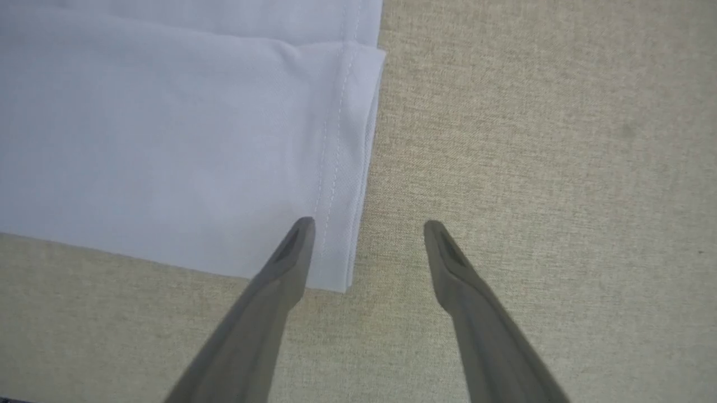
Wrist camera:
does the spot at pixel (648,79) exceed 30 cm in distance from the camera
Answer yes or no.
No
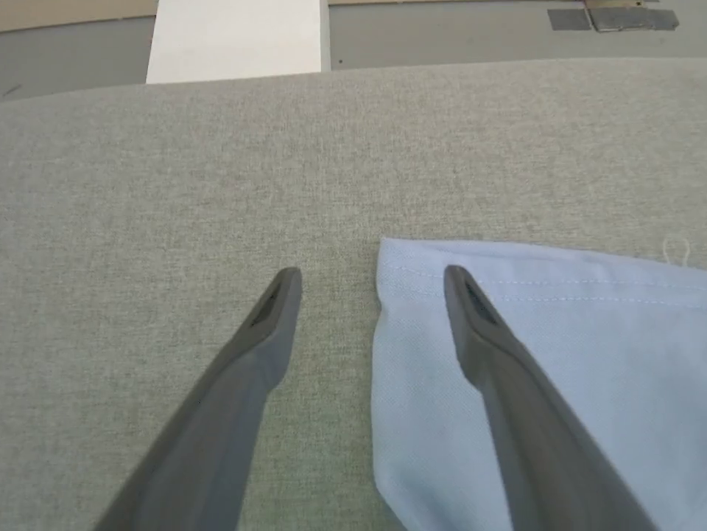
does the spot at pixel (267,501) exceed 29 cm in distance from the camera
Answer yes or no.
No
